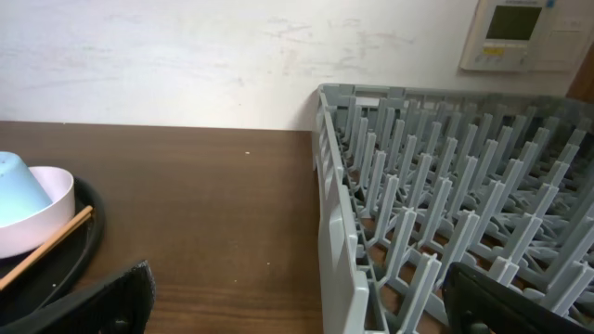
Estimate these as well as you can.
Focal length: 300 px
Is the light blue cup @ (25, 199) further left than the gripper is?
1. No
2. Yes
2
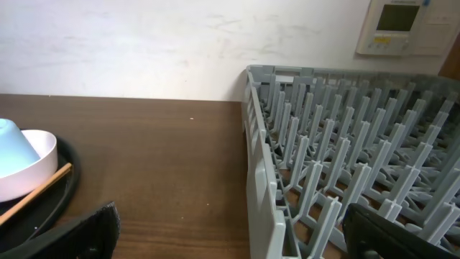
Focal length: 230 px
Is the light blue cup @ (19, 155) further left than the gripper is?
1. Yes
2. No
1
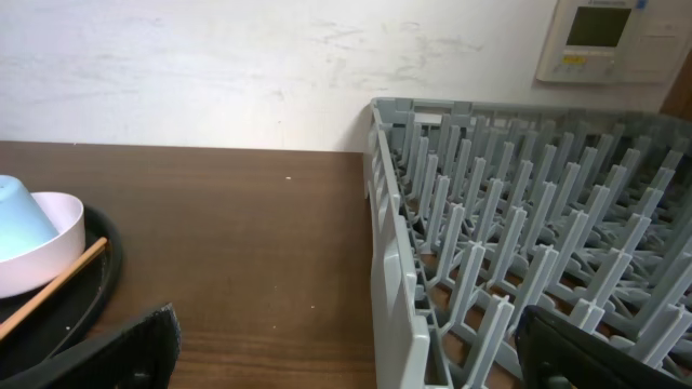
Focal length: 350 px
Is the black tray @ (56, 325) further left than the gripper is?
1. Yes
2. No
1
